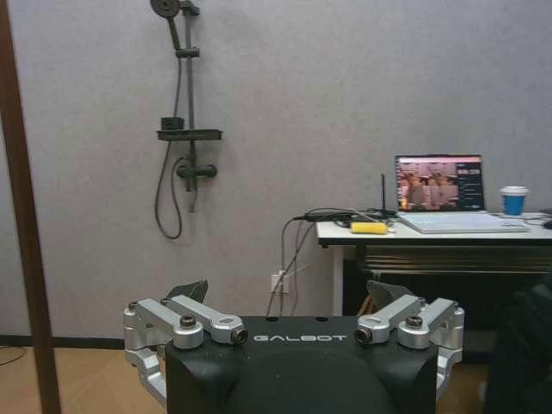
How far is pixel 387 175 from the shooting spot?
1519 mm

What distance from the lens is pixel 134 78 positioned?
1587mm

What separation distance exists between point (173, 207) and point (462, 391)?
1.527 metres

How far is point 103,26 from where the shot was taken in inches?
61.75

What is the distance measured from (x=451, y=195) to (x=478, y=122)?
406mm

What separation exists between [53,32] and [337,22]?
1.335 m

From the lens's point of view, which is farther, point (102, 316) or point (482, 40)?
point (102, 316)

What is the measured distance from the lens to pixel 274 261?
164.1cm

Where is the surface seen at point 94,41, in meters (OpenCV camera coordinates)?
(-0.835, -0.790, 1.583)

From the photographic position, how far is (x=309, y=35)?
4.864 feet

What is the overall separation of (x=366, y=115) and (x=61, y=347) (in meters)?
1.978

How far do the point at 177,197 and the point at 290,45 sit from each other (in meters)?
0.879

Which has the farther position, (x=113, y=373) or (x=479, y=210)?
(x=113, y=373)

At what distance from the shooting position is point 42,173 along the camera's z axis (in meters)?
1.697

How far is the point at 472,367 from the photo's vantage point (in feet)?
5.113

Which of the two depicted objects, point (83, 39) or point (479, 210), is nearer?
point (479, 210)

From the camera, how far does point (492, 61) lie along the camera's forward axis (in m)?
1.419

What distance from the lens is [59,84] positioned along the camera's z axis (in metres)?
1.629

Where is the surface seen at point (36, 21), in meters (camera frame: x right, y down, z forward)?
(-1.118, -0.891, 1.599)

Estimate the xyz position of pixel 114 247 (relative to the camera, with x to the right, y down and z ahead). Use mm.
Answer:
(-799, 198, 1713)

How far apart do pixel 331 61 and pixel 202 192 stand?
844 mm
